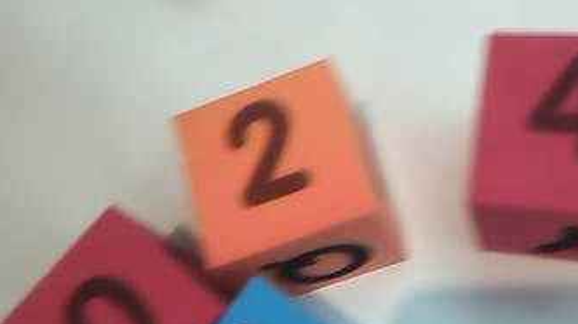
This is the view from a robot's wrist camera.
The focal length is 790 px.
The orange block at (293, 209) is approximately 5.2 centimetres in width.
